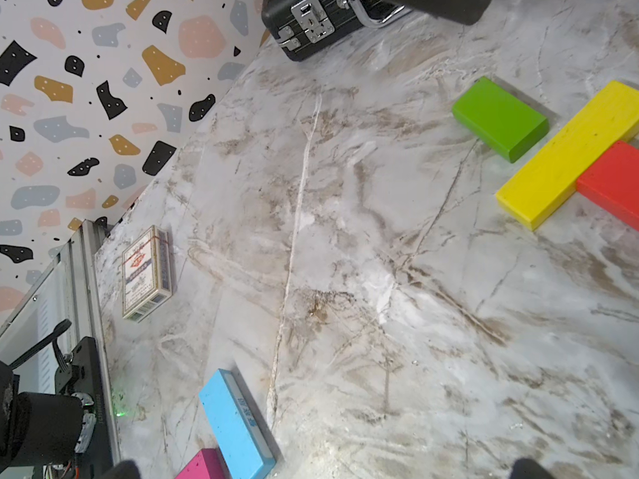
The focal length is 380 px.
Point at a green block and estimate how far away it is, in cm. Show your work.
Pixel: (500, 119)
Edge pixels: (465, 92), (534, 144)
Span in pixels = sqrt((534 - 465)^2 + (144 - 92)^2) = 86 px
True span ≈ 6.1 cm
Distance from the camera = focal length * true span / span in pixels = 380 * 6.1 / 86 = 27.0 cm
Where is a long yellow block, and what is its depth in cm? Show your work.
Pixel: (620, 109)
Edge pixels: (559, 131), (590, 164)
Span in pixels = sqrt((590 - 559)^2 + (164 - 131)^2) = 45 px
True span ≈ 2.6 cm
Distance from the camera = focal length * true span / span in pixels = 380 * 2.6 / 45 = 22.0 cm
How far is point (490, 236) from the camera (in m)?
0.24
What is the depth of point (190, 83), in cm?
54.2
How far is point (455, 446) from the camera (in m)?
0.21
